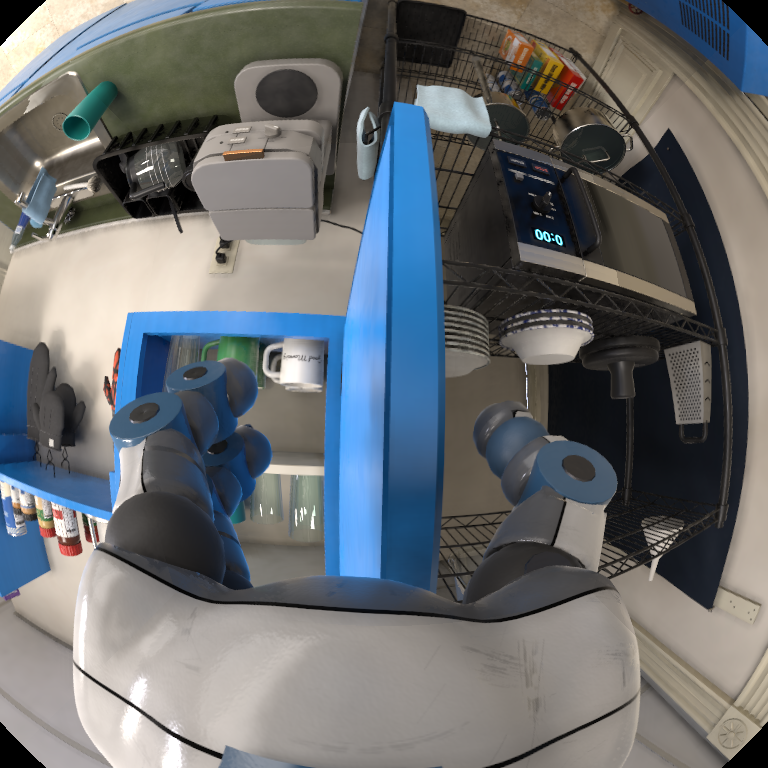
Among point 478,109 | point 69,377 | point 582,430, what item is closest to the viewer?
point 478,109

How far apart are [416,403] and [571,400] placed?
5.498 ft

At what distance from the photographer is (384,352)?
0.10 meters

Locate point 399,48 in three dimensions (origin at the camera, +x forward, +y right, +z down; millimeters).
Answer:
(731, 65, -1398)

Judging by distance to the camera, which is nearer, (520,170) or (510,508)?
(520,170)

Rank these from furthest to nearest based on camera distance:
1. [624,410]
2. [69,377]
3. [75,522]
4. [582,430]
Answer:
[582,430], [624,410], [69,377], [75,522]

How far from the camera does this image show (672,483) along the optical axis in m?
0.67

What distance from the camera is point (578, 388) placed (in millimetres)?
1378

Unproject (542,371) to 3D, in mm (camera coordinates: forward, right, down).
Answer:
(1890, 1068, -84)

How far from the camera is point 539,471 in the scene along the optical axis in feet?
0.24

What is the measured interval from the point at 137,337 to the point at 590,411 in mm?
1666

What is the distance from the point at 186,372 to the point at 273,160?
1.325ft

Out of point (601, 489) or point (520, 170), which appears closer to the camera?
point (601, 489)

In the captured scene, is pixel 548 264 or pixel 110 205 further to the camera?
pixel 110 205

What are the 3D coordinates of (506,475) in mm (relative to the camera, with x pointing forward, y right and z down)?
(86, 37, 28)

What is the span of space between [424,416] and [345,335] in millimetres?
347

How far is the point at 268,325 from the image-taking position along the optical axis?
48.3cm

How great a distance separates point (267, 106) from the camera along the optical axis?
16.96 inches

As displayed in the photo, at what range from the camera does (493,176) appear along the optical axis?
1.355 feet

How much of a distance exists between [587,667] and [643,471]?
126.4cm

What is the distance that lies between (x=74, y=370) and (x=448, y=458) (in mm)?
2013

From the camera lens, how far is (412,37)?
0.67 m

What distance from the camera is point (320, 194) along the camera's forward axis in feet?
1.57
